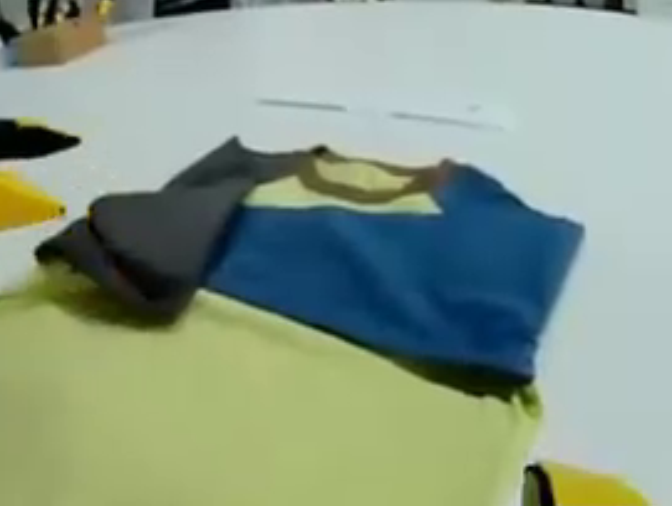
<question>How much more distant from the viewpoint is the surface at (621, 18) than the blue panel at (397, 276) in centimeters?</question>
<answer>The surface at (621, 18) sits 46.7 centimeters further back.</answer>
<question>Which is nearer to us in this shot, the garment at (236, 450) or the dark grey sleeve at (150, 239)?</question>
<answer>The nearer one is the garment.</answer>
<question>How far from the camera would you say the surface at (8, 455) is in centimeters?</question>
<answer>Close to 21.9 centimeters.</answer>
<question>Please determine how far apart the blue panel at (397, 276) and the dark grey sleeve at (150, 239) are. (Unit: centimeters)</question>
<answer>Looks like 15.8 centimeters.</answer>
